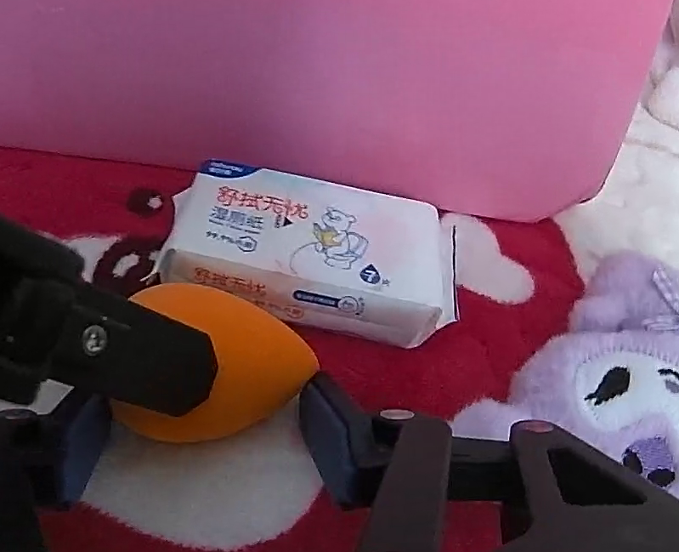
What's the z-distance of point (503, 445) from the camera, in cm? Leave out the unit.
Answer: 9.8
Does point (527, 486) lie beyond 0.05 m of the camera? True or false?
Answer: True
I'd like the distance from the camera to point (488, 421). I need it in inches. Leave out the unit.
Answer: 5.5
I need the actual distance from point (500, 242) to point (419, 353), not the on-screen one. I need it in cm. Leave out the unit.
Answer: 5.6
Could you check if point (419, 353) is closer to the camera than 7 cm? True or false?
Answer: False
